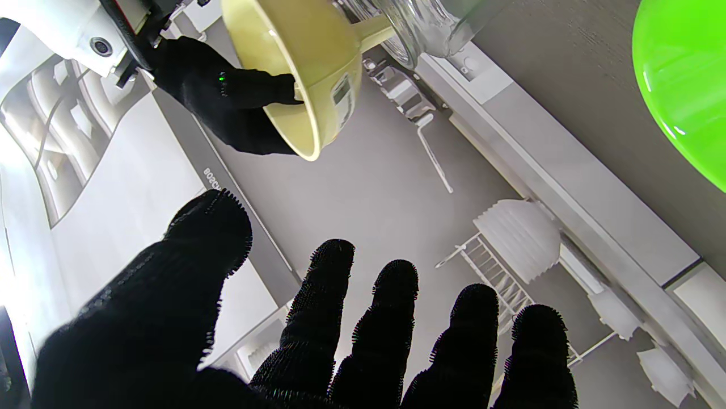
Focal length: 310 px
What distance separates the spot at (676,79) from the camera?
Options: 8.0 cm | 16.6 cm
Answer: 16.6 cm
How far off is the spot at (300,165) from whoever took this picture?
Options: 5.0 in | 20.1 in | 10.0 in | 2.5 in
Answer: 20.1 in
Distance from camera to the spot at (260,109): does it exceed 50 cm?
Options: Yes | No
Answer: No
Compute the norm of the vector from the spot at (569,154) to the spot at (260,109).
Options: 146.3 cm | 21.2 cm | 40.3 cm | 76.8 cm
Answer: 40.3 cm
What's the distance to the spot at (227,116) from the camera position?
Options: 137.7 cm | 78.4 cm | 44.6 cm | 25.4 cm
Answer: 25.4 cm
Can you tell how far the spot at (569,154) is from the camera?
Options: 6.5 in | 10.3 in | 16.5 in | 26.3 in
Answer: 16.5 in
